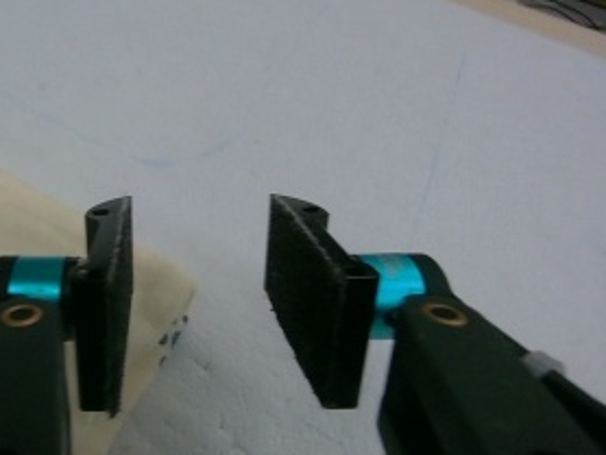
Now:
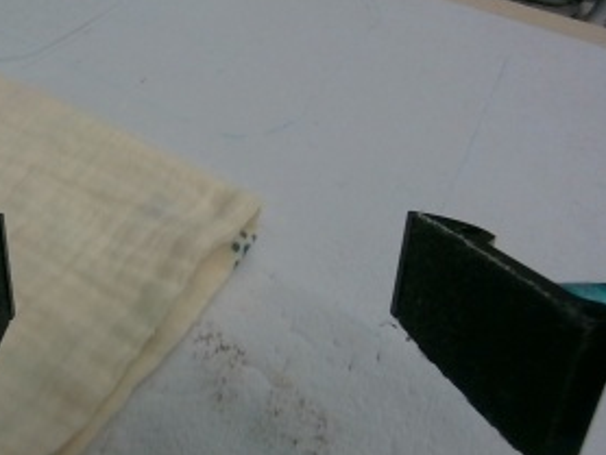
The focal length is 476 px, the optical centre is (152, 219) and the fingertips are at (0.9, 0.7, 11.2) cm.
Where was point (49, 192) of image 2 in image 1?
out of view
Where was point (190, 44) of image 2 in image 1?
[103, 38]
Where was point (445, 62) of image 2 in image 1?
[400, 59]
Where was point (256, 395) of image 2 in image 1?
out of view
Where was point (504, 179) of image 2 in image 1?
[471, 210]
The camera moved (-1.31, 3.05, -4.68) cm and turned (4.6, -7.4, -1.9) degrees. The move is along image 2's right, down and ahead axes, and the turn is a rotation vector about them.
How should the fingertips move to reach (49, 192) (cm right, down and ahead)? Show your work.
Match in image 1: out of view, so can't triangulate
Estimated depth ~ 19.1 cm
Right of the camera = (x - centre x) * depth / focal length = (49 - 152) * 19.1 / 476 = -4.1 cm
Down from the camera = (y - centre y) * depth / focal length = (192 - 219) * 19.1 / 476 = -1.1 cm
From the fingertips = (right, down, depth) - fingertips = (-4.1, -1.1, 19.1) - (0.9, 0.7, 11.2) = (-5.0, -1.8, 7.9) cm
Would the fingertips close on that exact spot? no
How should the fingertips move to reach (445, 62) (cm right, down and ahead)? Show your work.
Match in image 1: (400, 59)
Lens distortion: small
Corrected for the turn = (400, 59) rotated by (-4.6, 7.4, 1.9) degrees = (482, 99)
Disparity in x = 482 - 445 = 37 px
Pixels from centre = 482 - 152 = 330 px
Depth = (focal length * move right - pixels from centre * move ahead) / disparity = (476 * (-1.31) - 330 * (-4.68)) / 37 = (-623.56 - (-1544.4)) / 37 = 920.84 / 37 = 24.9 cm
Right of the camera ~ 15.6 cm
Down from the camera ~ -8.3 cm
From the fingertips = (right, down, depth) - fingertips = (15.6, -8.3, 24.9) - (0.9, 0.7, 11.2) = (14.7, -9.0, 13.7) cm
Would the fingertips close on that exact spot? no
